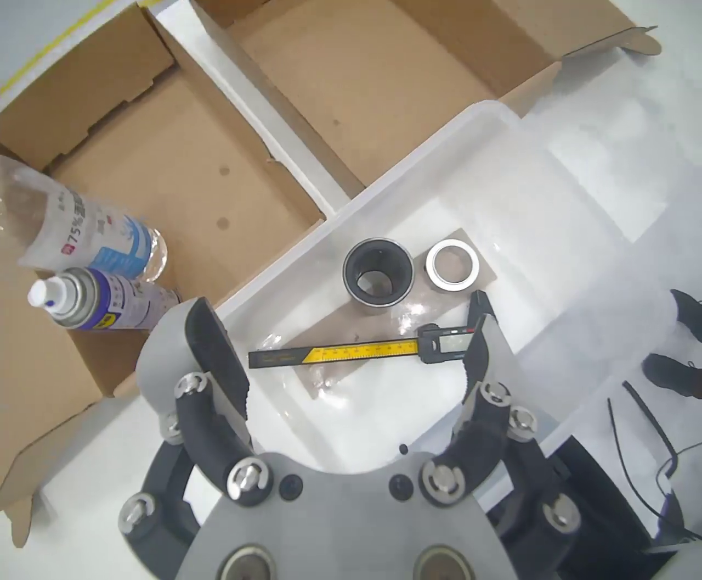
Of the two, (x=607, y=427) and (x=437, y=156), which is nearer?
(x=437, y=156)

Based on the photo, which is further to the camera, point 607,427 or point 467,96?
point 607,427

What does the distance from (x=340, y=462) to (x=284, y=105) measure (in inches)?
12.88

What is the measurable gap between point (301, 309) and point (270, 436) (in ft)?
0.405

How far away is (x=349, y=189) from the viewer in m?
0.243

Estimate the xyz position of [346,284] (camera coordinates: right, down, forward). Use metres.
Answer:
(0.000, -0.012, 0.184)

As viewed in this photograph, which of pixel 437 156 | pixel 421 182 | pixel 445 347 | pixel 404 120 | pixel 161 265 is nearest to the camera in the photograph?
pixel 437 156

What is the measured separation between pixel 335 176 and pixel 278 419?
23.9 centimetres

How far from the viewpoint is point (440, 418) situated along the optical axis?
24.2 centimetres

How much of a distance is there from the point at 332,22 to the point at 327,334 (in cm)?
36.3

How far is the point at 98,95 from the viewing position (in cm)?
25.8

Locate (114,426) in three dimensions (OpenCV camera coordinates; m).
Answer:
(-0.236, 0.126, 0.251)

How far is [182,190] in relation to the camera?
0.271 m

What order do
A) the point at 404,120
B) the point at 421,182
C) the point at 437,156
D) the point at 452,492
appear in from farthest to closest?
the point at 404,120
the point at 421,182
the point at 437,156
the point at 452,492

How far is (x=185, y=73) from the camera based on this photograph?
0.908 feet

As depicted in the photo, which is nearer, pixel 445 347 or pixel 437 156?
pixel 437 156

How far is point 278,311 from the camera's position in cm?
25.5

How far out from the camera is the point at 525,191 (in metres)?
0.204

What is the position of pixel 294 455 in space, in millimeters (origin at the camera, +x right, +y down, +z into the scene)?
(-48, 143, 242)

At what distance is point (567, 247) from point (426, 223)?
0.119m

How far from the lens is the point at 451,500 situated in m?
0.055

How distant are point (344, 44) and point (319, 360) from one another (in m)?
0.352

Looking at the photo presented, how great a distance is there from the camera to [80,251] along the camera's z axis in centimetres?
17.6
